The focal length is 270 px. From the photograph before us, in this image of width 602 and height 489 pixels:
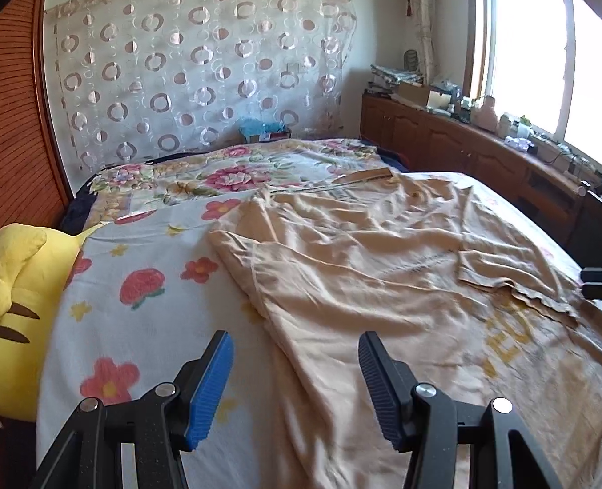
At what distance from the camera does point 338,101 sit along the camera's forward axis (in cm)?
195.8

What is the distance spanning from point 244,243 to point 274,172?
0.874 meters

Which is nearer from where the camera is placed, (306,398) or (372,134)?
(306,398)

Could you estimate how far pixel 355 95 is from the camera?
1992 mm

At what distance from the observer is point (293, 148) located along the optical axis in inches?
51.46

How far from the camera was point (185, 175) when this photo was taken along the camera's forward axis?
105.8 cm

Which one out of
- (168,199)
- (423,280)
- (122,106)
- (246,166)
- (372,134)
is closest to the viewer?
(423,280)

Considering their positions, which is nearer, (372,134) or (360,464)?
(360,464)

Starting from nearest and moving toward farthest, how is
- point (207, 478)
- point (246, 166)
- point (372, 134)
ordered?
point (207, 478) < point (246, 166) < point (372, 134)

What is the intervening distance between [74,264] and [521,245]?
1.836 ft

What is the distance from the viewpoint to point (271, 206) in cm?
31.4

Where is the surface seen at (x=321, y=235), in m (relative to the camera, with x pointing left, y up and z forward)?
(-0.020, 0.009, 0.273)

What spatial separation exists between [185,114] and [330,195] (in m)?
1.763

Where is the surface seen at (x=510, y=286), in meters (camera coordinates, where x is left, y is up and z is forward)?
(-0.219, -0.038, 0.223)

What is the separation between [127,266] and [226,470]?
218 mm

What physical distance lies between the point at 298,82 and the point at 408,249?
1947 mm

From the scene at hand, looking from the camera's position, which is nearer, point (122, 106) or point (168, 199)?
point (168, 199)

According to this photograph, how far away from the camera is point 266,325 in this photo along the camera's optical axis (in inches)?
7.12

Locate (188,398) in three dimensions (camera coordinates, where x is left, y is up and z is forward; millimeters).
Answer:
(33, -44, 66)

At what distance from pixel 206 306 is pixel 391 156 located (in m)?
1.320

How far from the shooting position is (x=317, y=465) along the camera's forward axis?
10.8cm

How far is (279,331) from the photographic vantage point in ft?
0.551

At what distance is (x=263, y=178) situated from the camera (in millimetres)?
1017
